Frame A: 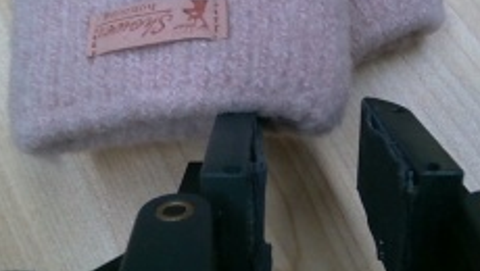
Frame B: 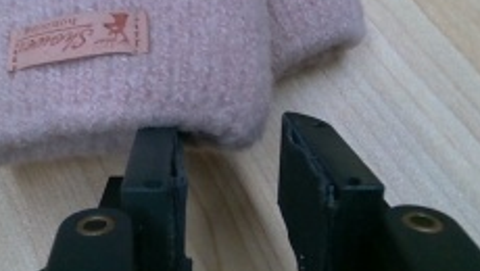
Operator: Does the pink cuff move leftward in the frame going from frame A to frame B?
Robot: Yes.
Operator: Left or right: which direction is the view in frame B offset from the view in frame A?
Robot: Right.
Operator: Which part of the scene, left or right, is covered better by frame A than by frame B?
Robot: Left.
